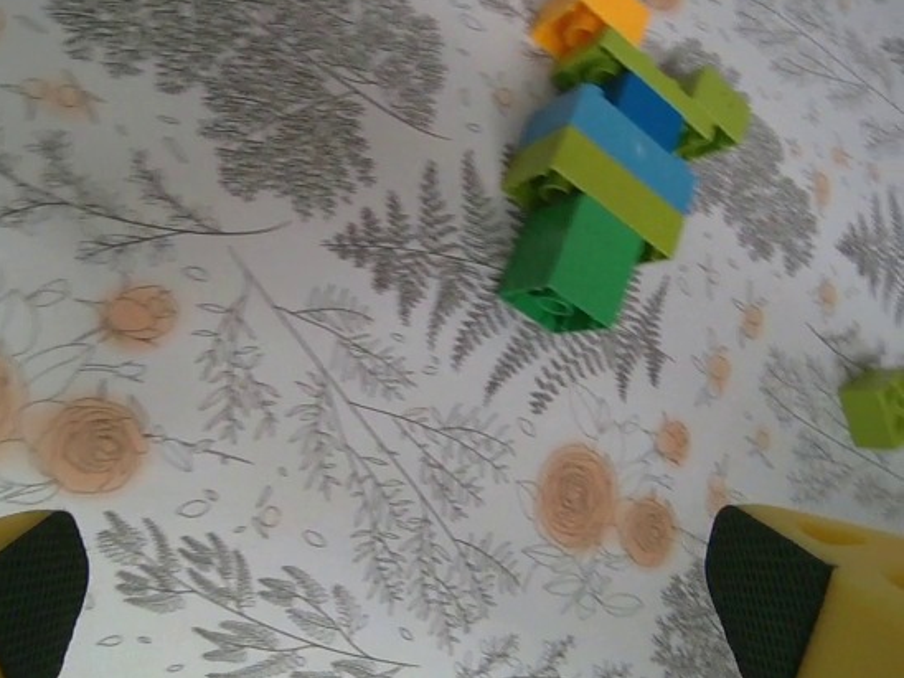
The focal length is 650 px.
Query: To get the green block at (576, 253) sliding toward the lime-green brick at (873, 400), which side of it do I hit, left or right, camera view?
Result: left
Query: To approach the lime-green brick at (873, 400) from the side away from the green block at (576, 253), do I come in from the left or right, in the camera view?
Result: right
Query: When handing tools across in bottom-to-top image order, which of the green block at (576, 253) or the lime-green brick at (873, 400) passes over first?
Result: the lime-green brick
